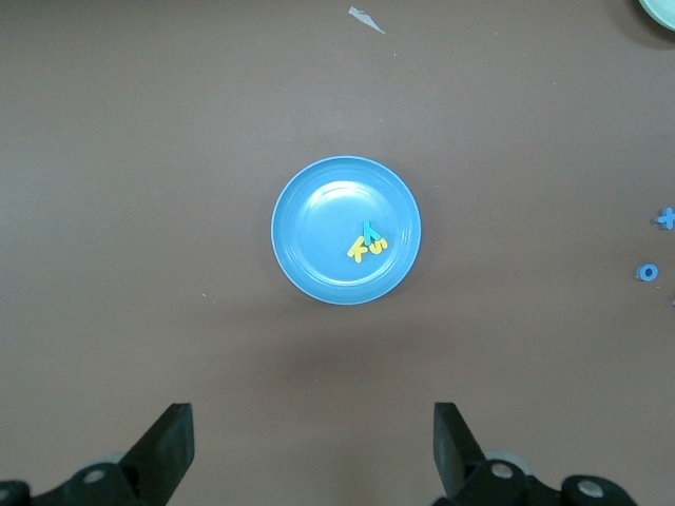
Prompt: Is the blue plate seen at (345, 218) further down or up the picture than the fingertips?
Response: up

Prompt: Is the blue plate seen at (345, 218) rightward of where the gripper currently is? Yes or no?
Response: yes

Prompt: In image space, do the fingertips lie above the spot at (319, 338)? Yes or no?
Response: no

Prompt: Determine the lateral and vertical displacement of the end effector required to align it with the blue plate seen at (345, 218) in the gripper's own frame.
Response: 0.6 inches to the right, 3.2 inches up

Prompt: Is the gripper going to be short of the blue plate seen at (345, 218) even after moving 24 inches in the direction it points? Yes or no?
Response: no

